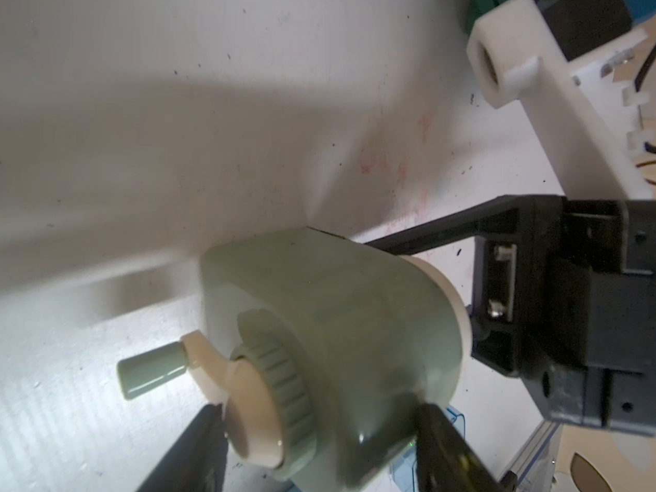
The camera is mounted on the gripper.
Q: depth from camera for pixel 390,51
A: Somewhere near 6.6 in.
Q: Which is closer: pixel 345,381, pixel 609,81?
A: Pixel 345,381 is the nearer one.
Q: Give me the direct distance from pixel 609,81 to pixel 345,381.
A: Estimated: 6.7 in.
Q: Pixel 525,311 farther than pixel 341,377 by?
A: Around 2.8 in deeper.
